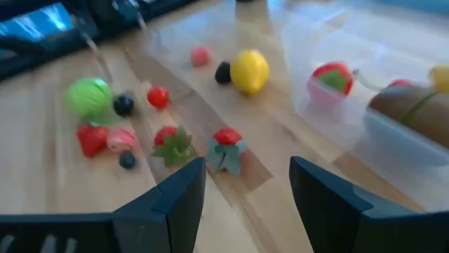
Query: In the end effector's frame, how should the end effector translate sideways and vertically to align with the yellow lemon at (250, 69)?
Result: 0.012 metres right, 0.028 metres up
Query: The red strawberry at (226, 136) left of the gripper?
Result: Yep
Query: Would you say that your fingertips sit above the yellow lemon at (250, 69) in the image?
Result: Nope
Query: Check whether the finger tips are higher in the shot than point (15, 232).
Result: Yep
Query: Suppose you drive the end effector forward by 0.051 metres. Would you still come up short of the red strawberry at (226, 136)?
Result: Yep
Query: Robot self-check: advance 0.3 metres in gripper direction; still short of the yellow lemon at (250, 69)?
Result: Nope
